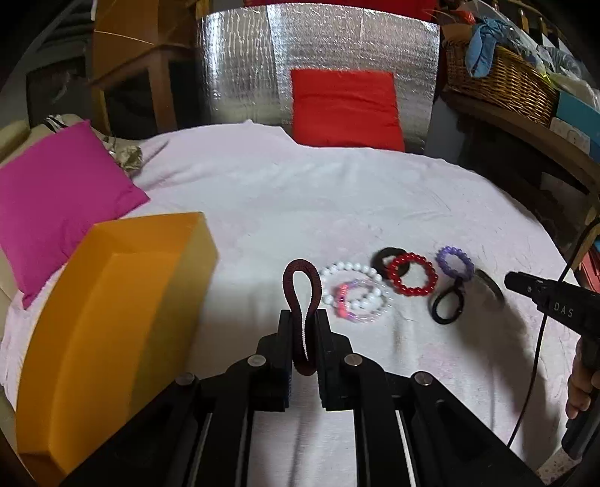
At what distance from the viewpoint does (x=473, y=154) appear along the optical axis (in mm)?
791

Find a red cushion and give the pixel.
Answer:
(345, 109)

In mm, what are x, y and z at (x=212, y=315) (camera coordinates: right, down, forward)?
(-86, 58, 214)

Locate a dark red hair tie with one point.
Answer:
[302,264]

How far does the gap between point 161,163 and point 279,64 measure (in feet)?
2.07

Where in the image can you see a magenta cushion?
(56, 195)

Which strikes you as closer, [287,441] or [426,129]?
[287,441]

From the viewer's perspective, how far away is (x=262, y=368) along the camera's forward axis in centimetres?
7.2

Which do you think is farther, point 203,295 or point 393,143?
point 393,143

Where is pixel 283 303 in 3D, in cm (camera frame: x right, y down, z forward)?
(-1.6, 4.5, 22.5)

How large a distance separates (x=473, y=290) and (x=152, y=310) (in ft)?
1.21

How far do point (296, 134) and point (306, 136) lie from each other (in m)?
0.04

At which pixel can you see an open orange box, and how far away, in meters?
[112,299], 0.216 meters

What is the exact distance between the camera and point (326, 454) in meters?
0.12

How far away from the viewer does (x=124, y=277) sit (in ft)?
0.79

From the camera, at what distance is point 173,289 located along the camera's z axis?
0.17m

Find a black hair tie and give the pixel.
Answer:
(434, 308)

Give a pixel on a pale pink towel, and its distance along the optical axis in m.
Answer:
(337, 195), 0.371 m

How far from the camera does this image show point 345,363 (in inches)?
2.87

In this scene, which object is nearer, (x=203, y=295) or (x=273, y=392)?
(x=273, y=392)

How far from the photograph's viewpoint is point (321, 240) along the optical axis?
0.945ft

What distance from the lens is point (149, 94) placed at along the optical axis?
0.57 metres

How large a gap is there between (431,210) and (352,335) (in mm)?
275
